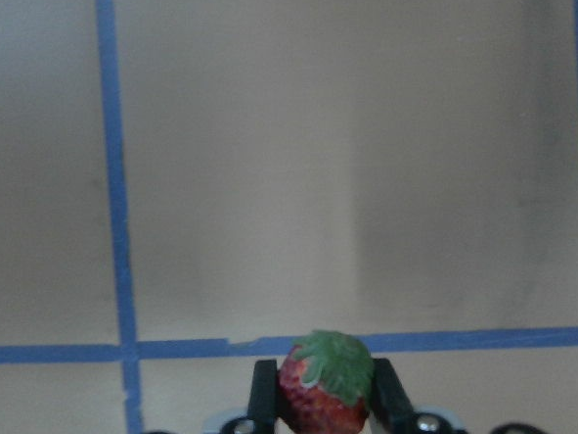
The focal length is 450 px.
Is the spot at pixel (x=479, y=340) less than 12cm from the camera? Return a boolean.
false

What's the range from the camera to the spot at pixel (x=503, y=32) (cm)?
22.2cm

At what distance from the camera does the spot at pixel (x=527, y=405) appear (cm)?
22.8cm

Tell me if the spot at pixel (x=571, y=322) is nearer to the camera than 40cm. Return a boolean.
true

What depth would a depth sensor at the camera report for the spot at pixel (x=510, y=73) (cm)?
22.3cm

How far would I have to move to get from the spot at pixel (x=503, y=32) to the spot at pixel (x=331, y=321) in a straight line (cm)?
16.6cm

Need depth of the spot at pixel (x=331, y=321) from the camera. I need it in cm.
23.3cm

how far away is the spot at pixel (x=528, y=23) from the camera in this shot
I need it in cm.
22.1cm

